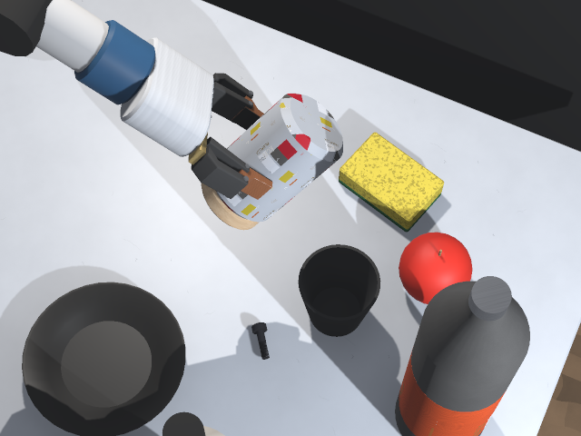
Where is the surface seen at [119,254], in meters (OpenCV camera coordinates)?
(-0.179, 0.038, 1.221)

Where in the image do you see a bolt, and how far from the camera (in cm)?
(261, 339), 116.9 cm

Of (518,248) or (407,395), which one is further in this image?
(518,248)

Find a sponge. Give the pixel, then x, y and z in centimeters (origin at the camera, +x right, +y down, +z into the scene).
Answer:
(390,182), at (10.5, -3.8, 122.8)

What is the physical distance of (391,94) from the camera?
4.296ft

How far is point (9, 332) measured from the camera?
1.182 m

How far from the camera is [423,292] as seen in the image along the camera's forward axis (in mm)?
1155

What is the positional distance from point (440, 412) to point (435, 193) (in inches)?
11.55

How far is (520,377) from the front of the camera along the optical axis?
3.828ft

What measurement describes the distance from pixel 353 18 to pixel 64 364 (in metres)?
0.631

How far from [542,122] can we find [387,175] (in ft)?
1.296

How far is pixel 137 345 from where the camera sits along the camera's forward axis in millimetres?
1173

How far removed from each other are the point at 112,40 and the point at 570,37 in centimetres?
65.4

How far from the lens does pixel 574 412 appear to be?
76.47 inches

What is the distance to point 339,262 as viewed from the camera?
1164 millimetres

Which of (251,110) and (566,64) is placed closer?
(251,110)

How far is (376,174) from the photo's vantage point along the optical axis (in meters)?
1.232

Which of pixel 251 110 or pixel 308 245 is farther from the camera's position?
pixel 308 245

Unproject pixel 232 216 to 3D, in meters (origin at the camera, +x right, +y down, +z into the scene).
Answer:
(-0.051, -0.001, 1.028)
